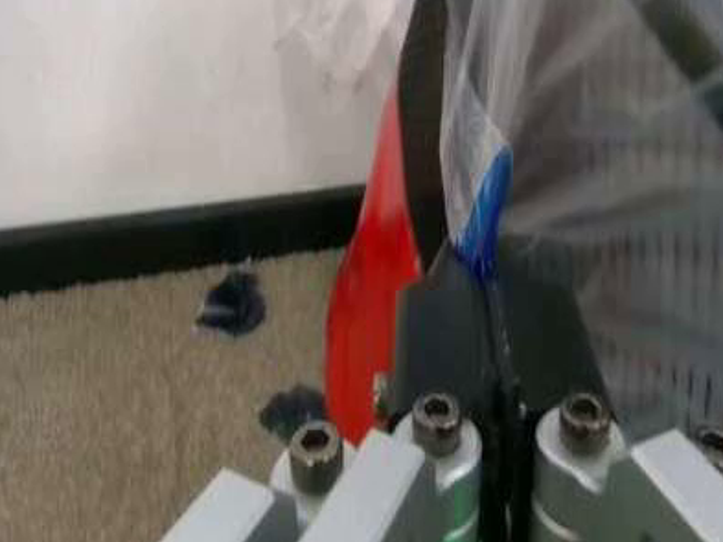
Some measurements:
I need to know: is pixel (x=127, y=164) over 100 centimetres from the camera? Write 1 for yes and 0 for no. 0
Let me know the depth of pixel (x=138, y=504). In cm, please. 42.4
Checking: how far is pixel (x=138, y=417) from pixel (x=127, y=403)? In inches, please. 0.5
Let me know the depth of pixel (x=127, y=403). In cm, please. 46.8
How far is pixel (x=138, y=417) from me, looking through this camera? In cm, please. 46.2
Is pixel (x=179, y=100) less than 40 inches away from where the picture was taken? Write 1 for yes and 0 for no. 1
